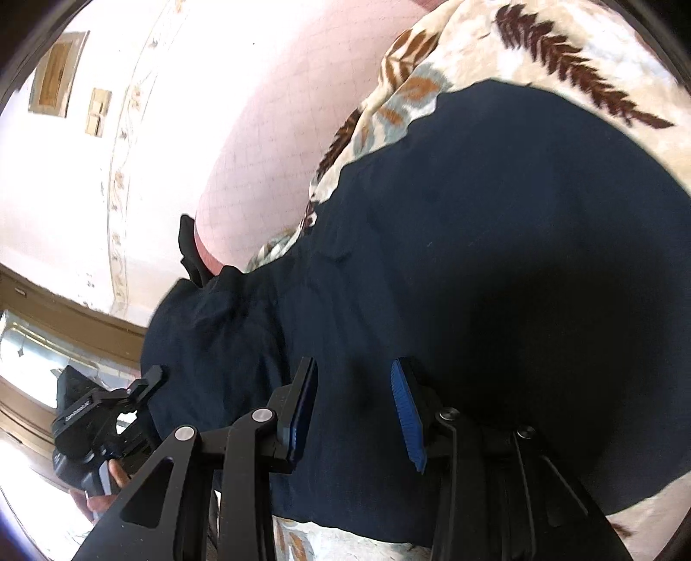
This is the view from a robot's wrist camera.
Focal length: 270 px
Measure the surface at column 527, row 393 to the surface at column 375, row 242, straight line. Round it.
0.11 m

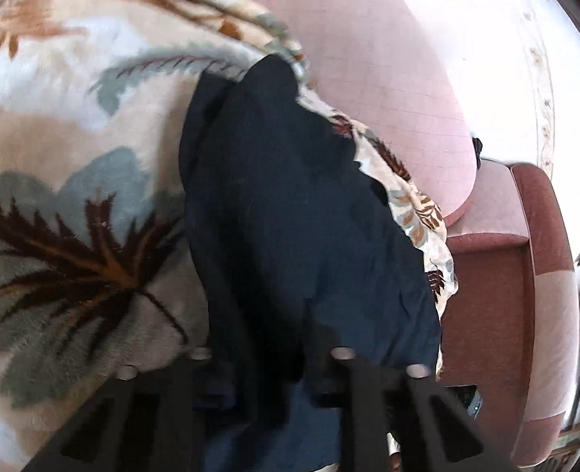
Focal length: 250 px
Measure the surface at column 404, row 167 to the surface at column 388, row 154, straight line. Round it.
0.05 m

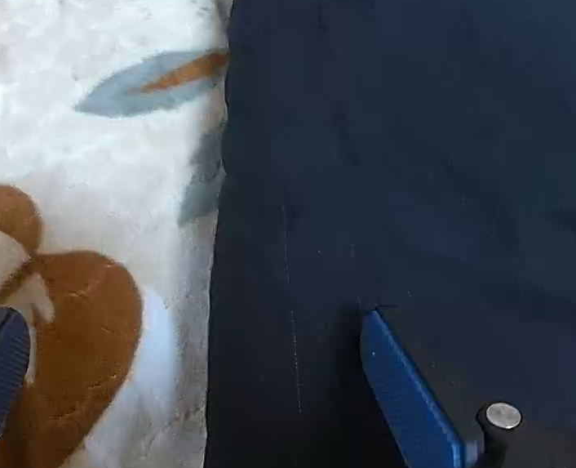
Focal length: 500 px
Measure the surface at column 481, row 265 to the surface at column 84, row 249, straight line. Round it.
0.13 m

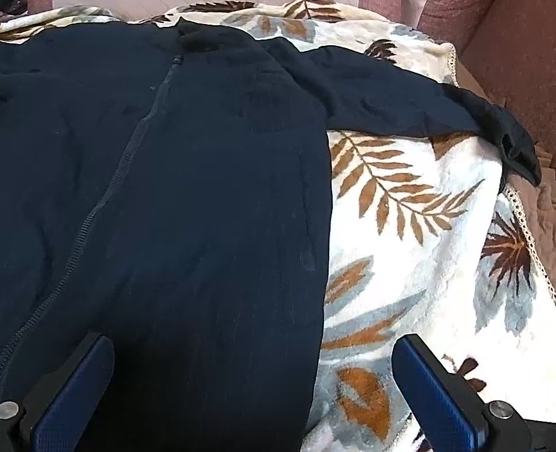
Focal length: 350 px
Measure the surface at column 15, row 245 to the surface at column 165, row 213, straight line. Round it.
0.11 m

